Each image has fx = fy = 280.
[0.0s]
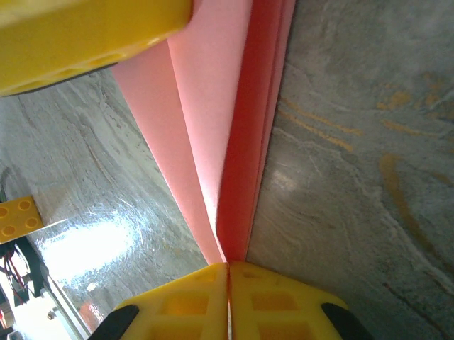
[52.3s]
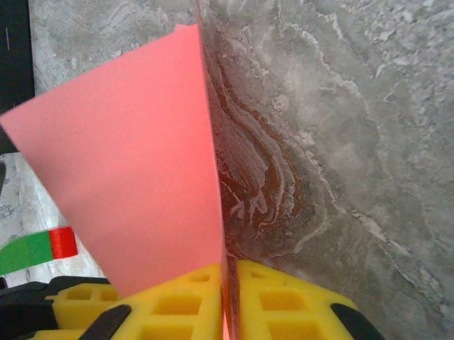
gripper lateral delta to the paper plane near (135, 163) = 3.9 cm left
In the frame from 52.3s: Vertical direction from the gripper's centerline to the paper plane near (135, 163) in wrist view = Up
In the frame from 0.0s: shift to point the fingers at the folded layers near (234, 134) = 0.1 cm right and 4.9 cm up
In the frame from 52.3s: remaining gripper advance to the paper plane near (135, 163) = 3.4 cm
